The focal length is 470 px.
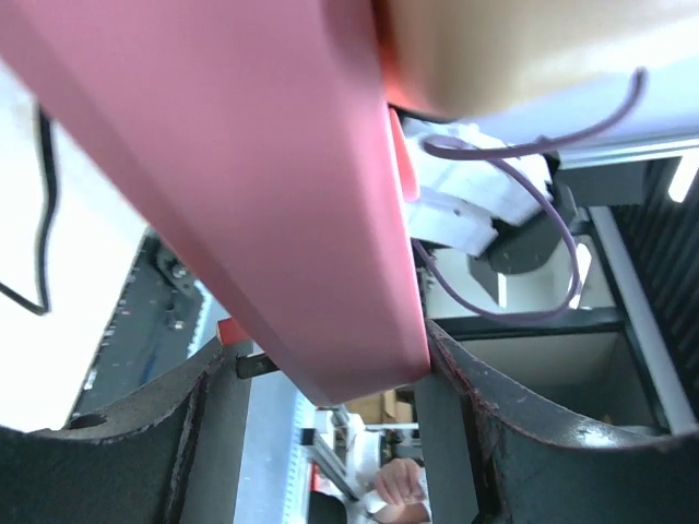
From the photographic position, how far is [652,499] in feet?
0.185

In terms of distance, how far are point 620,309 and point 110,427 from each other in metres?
4.388

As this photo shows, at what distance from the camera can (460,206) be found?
1.583 ft

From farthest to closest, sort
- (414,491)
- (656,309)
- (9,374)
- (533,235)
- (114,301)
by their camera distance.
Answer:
1. (656,309)
2. (414,491)
3. (533,235)
4. (114,301)
5. (9,374)

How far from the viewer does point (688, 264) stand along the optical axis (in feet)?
10.676

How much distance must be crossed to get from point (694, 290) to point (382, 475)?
310.3cm

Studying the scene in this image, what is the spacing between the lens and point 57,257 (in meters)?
0.328

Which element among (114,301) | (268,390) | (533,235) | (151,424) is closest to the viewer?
(151,424)

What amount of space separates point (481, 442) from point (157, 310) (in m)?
0.402

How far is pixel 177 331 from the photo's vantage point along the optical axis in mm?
468

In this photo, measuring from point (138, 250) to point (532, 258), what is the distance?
0.396m

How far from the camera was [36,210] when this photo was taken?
313mm

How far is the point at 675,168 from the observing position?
3334mm

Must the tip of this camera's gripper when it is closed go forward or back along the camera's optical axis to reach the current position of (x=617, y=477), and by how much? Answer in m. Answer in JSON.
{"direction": "back", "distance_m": 0.089}

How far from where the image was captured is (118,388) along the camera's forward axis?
85 mm

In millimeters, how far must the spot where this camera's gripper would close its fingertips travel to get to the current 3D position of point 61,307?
270

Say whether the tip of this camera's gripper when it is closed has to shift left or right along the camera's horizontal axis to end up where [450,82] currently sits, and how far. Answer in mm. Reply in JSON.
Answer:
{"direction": "right", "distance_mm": 17}

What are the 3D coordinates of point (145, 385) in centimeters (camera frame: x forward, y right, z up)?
(8.6, -3.8, -2.3)

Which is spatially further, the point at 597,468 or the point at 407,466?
the point at 407,466

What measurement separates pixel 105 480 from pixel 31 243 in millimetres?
298

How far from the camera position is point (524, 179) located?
0.429 meters

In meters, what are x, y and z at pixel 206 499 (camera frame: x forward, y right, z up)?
(0.105, -0.032, -0.054)

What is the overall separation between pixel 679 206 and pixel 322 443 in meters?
3.463

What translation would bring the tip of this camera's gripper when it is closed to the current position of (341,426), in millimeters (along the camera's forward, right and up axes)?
(924, -15, -355)

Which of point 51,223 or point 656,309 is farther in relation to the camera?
point 656,309

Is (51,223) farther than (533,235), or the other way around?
(533,235)

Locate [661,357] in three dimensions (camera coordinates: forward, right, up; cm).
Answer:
(347.8, 226.3, -69.5)
